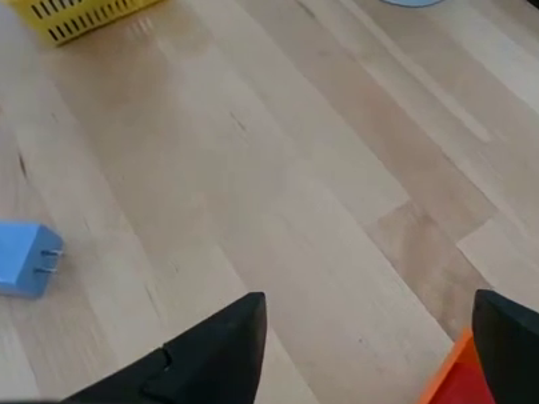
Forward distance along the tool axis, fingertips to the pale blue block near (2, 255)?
About 160 millimeters.
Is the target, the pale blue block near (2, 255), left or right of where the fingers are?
Going by the photo, left.
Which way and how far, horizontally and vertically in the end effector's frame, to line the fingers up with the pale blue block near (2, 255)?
It's 225 millimeters left and 52 millimeters down.
